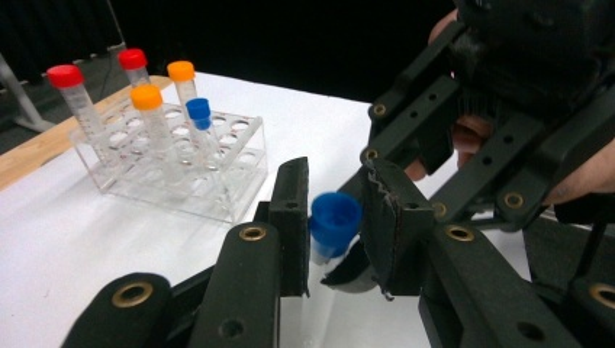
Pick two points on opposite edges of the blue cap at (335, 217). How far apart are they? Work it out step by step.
Real size ~ 2.2 cm
Edges: (335, 193), (335, 255)
Size in pixels = 255 - 193 = 62 px
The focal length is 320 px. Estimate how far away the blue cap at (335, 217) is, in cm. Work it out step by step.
Depth = focal length * real size / size in pixels = 320 * 2.2 / 62 = 11.4 cm
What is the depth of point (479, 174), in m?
0.105
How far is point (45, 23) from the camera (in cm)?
180.3
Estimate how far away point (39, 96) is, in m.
1.728
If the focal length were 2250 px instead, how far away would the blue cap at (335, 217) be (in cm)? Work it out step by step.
Depth = focal length * real size / size in pixels = 2250 * 2.2 / 62 = 79.8 cm
